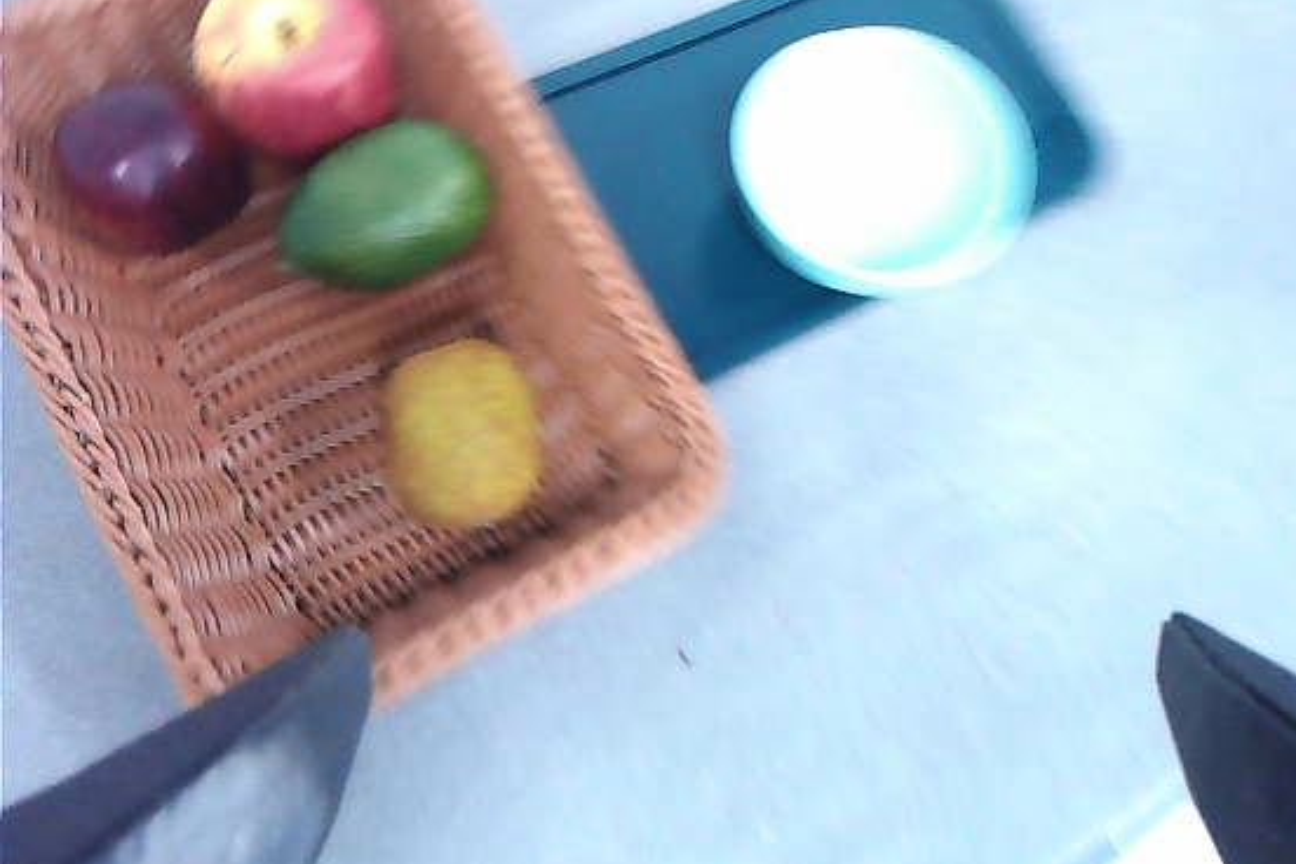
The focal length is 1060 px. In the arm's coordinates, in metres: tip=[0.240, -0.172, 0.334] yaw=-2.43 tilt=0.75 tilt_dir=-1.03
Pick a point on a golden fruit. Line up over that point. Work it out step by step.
Golden fruit: pixel (463, 435)
Going straight down, the gripper lands at: (647, 772)
Offset right in the image ≈ -0.074 m
Offset up in the image ≈ 0.112 m
Image right, in the arm's axes = (cos(yaw), sin(yaw)) = (cos(-2.43), sin(-2.43)) = (-0.757, -0.653)
Image up, in the arm's axes = (-sin(yaw), cos(yaw)) = (0.653, -0.757)
Move = offset right × image right + offset up × image up = -0.074 × (-0.757, -0.653) + 0.112 × (0.653, -0.757) = (0.129, -0.036) m
Goal = tip + move = (0.240, -0.172) + (0.129, -0.036) = (0.369, -0.208) m
Distance to move = √(0.129² + (-0.036)²) = 0.134 m
Lined up already (within 0.02 m)? 0.134 ≥ 0.02, so no
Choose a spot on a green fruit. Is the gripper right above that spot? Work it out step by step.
Green fruit: pixel (386, 200)
Going straight down, the gripper lands at: (647, 772)
Offset right in the image ≈ -0.108 m
Offset up in the image ≈ 0.200 m
Image right, in the arm's axes = (cos(yaw), sin(yaw)) = (cos(-2.43), sin(-2.43)) = (-0.757, -0.653)
Image up, in the arm's axes = (-sin(yaw), cos(yaw)) = (0.653, -0.757)
Move = offset right × image right + offset up × image up = -0.108 × (-0.757, -0.653) + 0.200 × (0.653, -0.757) = (0.212, -0.081) m
Goal = tip + move = (0.240, -0.172) + (0.212, -0.081) = (0.452, -0.253) m
Distance to move = √(0.212² + (-0.081)²) = 0.227 m
Lined up (within 0.02 m)? 0.227 ≥ 0.02, so no
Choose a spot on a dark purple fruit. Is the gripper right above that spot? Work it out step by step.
Dark purple fruit: pixel (146, 156)
Going straight down, the gripper lands at: (647, 772)
Offset right in the image ≈ -0.190 m
Offset up in the image ≈ 0.206 m
Image right, in the arm's axes = (cos(yaw), sin(yaw)) = (cos(-2.43), sin(-2.43)) = (-0.757, -0.653)
Image up, in the arm's axes = (-sin(yaw), cos(yaw)) = (0.653, -0.757)
Move = offset right × image right + offset up × image up = -0.190 × (-0.757, -0.653) + 0.206 × (0.653, -0.757) = (0.278, -0.032) m
Goal = tip + move = (0.240, -0.172) + (0.278, -0.032) = (0.518, -0.204) m
Distance to move = √(0.278² + (-0.032)²) = 0.280 m
Lined up (within 0.02 m)? 0.280 ≥ 0.02, so no
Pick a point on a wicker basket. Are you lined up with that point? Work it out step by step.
Wicker basket: pixel (212, 513)
Going straight down, the gripper lands at: (647, 772)
Offset right in the image ≈ -0.163 m
Offset up in the image ≈ 0.089 m
Image right, in the arm's axes = (cos(yaw), sin(yaw)) = (cos(-2.43), sin(-2.43)) = (-0.757, -0.653)
Image up, in the arm's axes = (-sin(yaw), cos(yaw)) = (0.653, -0.757)
Move = offset right × image right + offset up × image up = -0.163 × (-0.757, -0.653) + 0.089 × (0.653, -0.757) = (0.182, 0.039) m
Goal = tip + move = (0.240, -0.172) + (0.182, 0.039) = (0.422, -0.133) m
Distance to move = √(0.182² + 0.039²) = 0.186 m
Lined up (within 0.02 m)? 0.186 ≥ 0.02, so no
